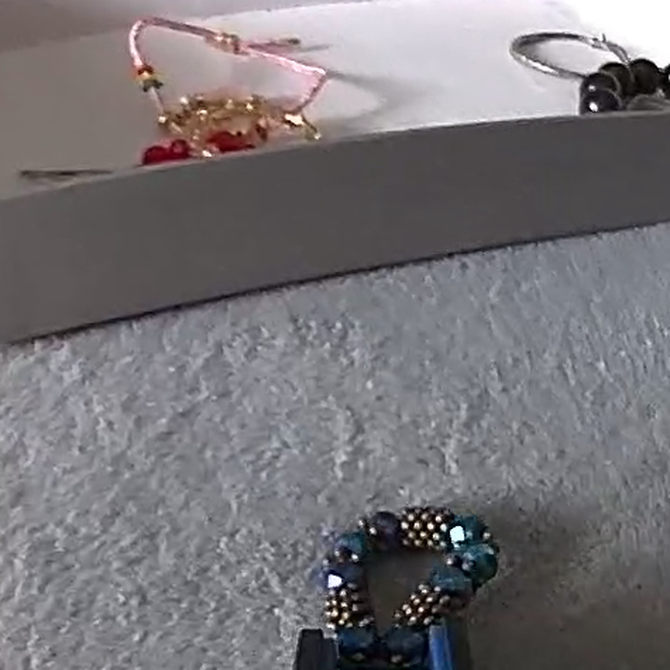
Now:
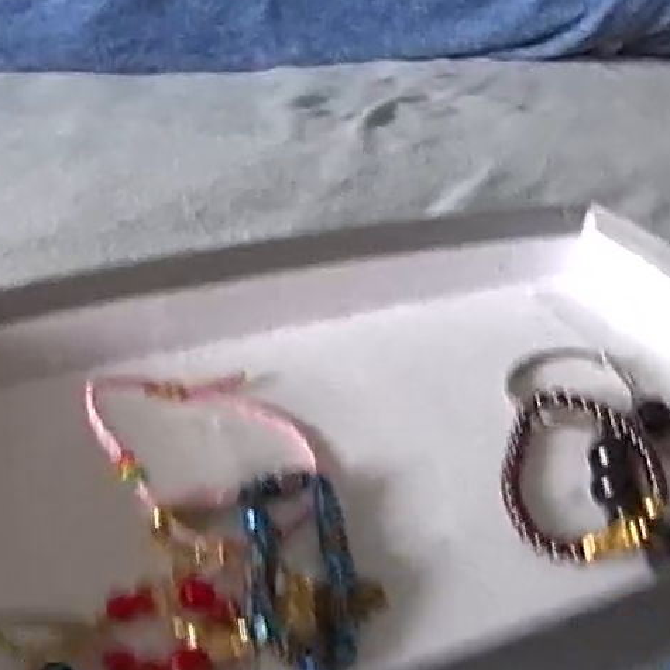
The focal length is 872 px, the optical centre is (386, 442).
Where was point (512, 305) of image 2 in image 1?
[522, 4]
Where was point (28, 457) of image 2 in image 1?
[74, 80]
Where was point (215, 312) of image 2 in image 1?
out of view
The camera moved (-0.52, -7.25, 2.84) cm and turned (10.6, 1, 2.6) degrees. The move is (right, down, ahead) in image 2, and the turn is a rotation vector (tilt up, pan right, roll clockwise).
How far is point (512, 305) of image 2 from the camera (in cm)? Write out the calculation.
In image 1: (522, 4)
Lens distortion: too large to triangulate
Depth by eye ≈ 34.8 cm
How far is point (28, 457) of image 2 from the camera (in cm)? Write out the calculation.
In image 1: (74, 80)
Lens distortion: too large to triangulate
Depth by eye ≈ 25.2 cm
